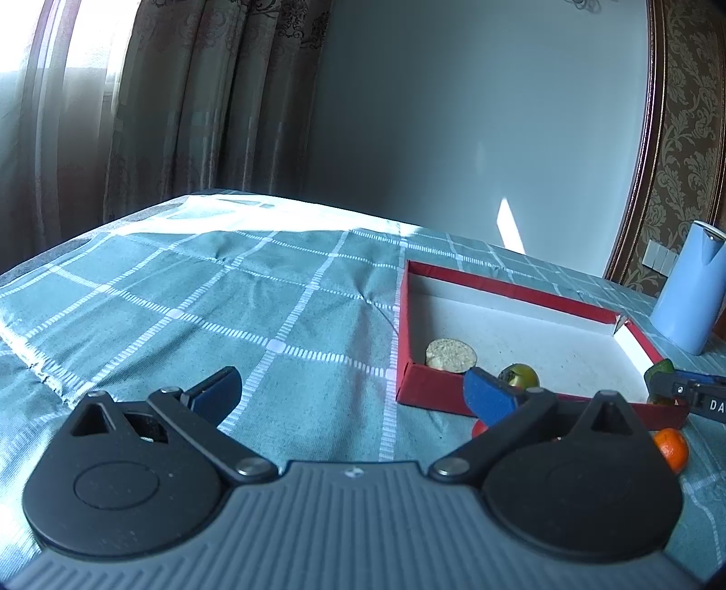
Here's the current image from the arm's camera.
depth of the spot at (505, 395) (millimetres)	101
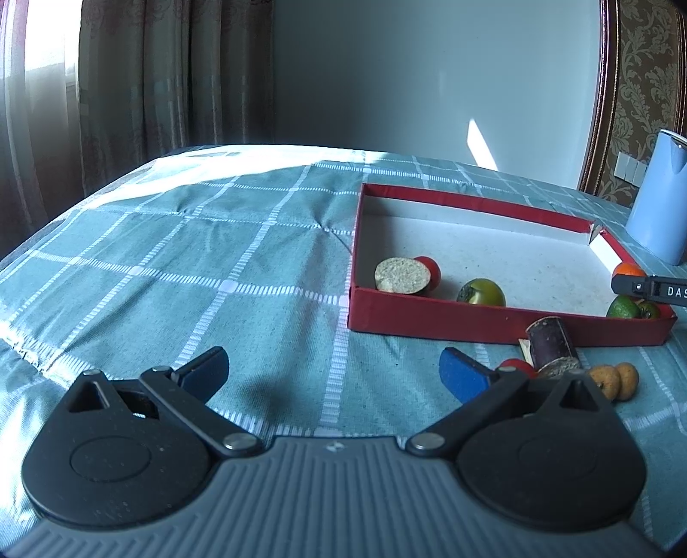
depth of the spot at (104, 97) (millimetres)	576
